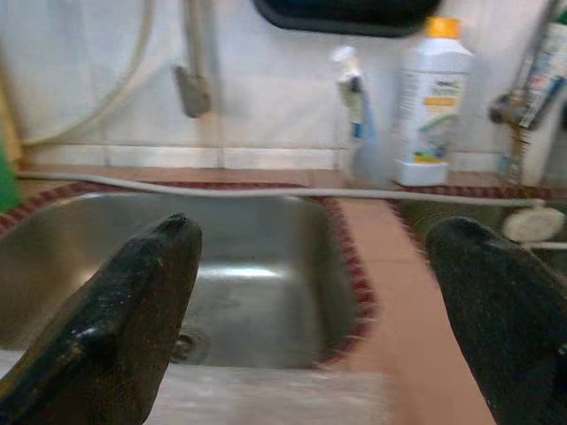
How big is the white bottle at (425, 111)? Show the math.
True size ~ 22.8 cm
Opposite edges: (410, 185), (446, 17)
Size in the image = sqrt((446 - 410)**2 + (185 - 17)**2) = 172 px
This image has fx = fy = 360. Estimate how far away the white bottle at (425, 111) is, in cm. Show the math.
Depth = focal length * true size / size in the image = 360 * 22.8 / 172 = 47.7 cm
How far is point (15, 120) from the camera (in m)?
0.561
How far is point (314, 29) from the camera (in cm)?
50.7
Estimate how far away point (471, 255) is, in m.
0.079
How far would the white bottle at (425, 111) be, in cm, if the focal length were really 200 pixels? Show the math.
Depth = focal length * true size / size in the image = 200 * 22.8 / 172 = 26.5 cm
